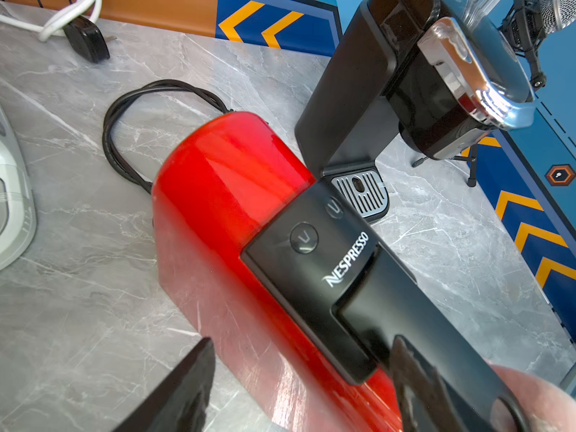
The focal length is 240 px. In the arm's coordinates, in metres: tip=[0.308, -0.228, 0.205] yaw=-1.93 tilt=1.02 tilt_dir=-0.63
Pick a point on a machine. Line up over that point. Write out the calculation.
Machine: pixel (228, 179)
Where the gripper would land: (230, 351)
Gap right in the picture ≈ -0.038 m
Gap up in the picture ≈ 0.067 m
Picture right, in the arm's axes = (cos(yaw), sin(yaw)) = (cos(-1.93), sin(-1.93)) = (-0.352, -0.936)
Picture up, in the arm's axes = (-sin(yaw), cos(yaw)) = (0.936, -0.352)
Move = gap right · picture right + gap up · picture up = -0.038 · (-0.352, -0.936) + 0.067 · (0.936, -0.352) = (0.076, 0.012) m
New position = tip + move = (0.308, -0.228) + (0.076, 0.012) = (0.384, -0.216) m
Length of the move = √(0.076² + 0.012²) = 0.077 m
Lined up before the move (within 0.02 m)? 0.077 ≥ 0.02, so no
